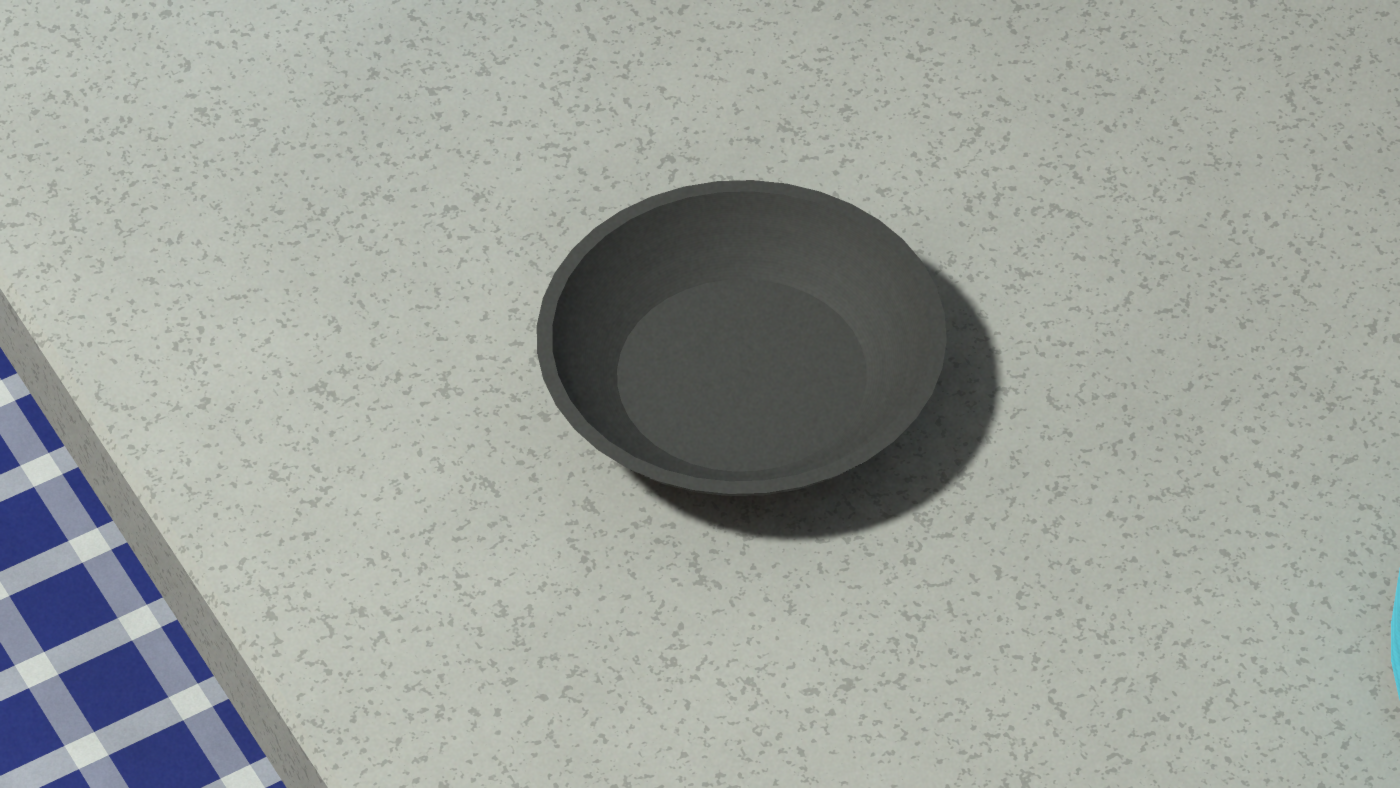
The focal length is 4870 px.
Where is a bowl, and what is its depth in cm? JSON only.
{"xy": [741, 337], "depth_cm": 95.0}
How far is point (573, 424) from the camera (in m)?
0.921
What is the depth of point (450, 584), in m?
0.918
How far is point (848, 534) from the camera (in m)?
0.924
